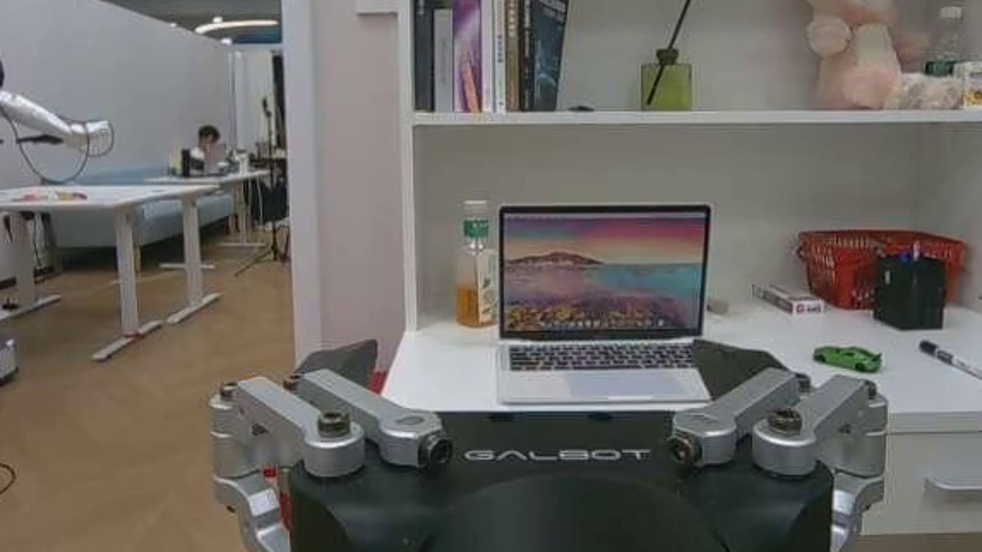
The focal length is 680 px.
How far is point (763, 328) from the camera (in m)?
1.080
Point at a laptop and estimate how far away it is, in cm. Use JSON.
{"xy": [598, 282], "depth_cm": 97.1}
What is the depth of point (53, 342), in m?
3.349
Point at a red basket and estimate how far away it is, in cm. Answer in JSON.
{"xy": [838, 258], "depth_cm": 115.7}
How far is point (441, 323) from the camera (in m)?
1.122
